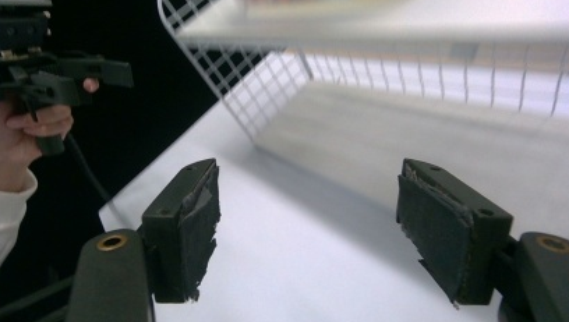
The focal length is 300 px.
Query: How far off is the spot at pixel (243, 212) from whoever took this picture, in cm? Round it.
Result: 41 cm
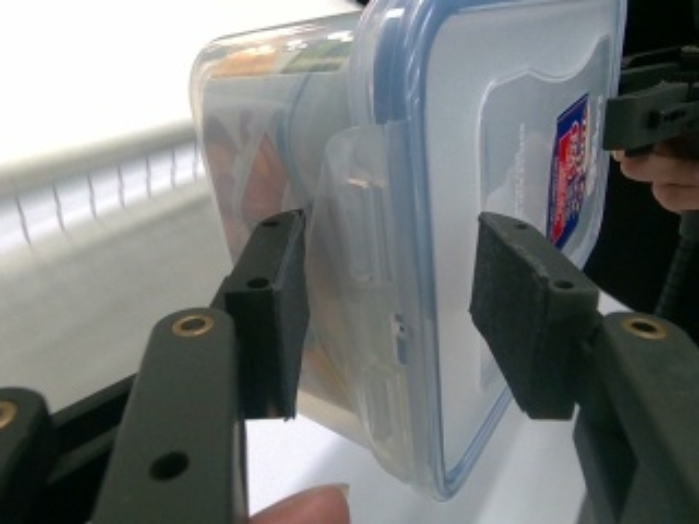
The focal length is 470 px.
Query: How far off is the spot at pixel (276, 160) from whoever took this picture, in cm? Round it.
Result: 13 cm
